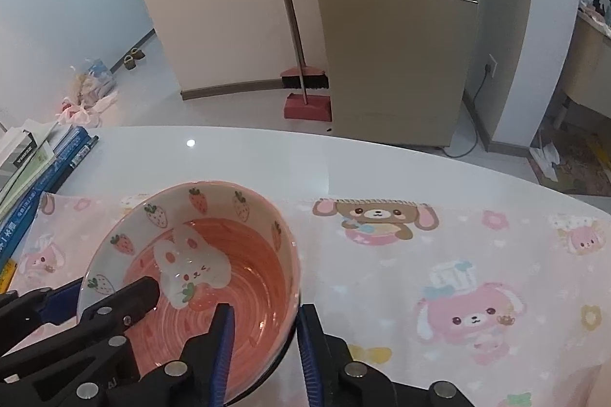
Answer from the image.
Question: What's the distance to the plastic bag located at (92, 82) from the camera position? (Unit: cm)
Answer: 199.9

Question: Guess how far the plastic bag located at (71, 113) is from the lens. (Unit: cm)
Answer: 179.0

